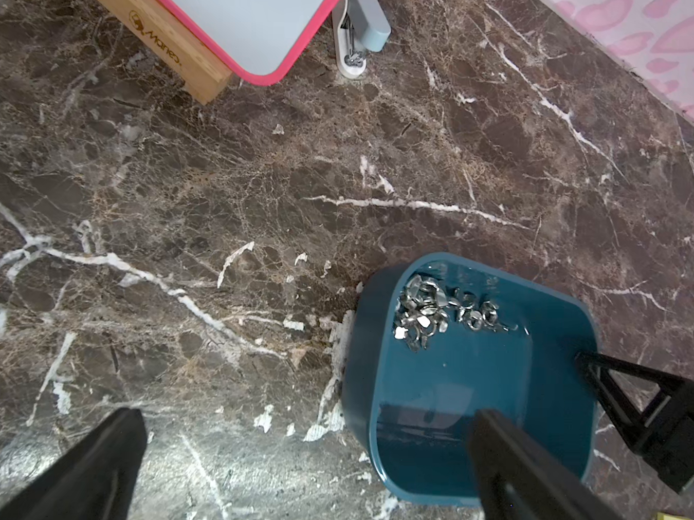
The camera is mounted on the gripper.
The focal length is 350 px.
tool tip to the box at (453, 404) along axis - 16.2cm.
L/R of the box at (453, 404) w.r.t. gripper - Right.
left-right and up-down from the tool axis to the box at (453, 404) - Right 14.2cm and down 19.9cm.
